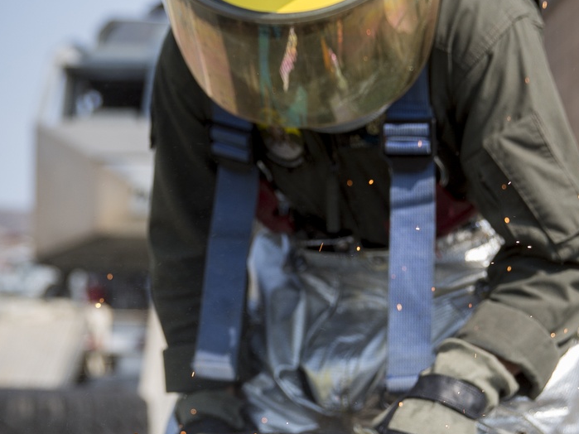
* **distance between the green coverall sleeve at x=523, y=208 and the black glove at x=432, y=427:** 0.26 metres.
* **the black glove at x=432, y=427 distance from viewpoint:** 1.34 metres.
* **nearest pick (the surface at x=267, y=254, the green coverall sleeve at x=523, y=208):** The green coverall sleeve at x=523, y=208.
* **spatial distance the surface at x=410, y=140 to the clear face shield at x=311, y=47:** 0.16 metres.
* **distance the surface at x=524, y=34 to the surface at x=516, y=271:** 0.25 metres.
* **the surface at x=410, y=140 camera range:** 1.49 metres.
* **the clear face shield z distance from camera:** 1.42 metres.
